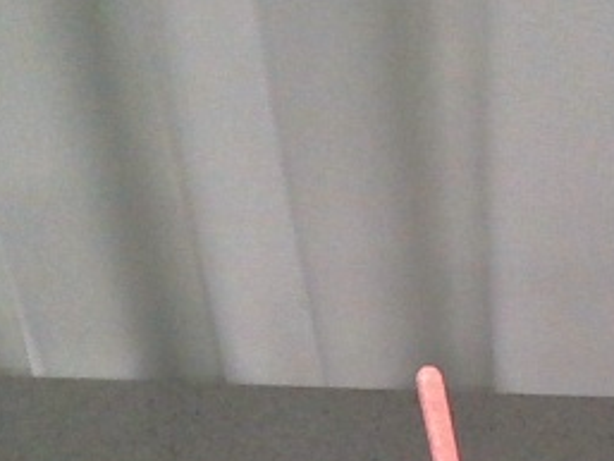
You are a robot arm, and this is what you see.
The camera depth at the spot at pixel <395, 115> is 59.4 cm.
The spot at pixel <70, 15> lies at roughly 62.3 cm from the camera.
The spot at pixel <101, 337> has a depth from the camera of 71.1 cm.
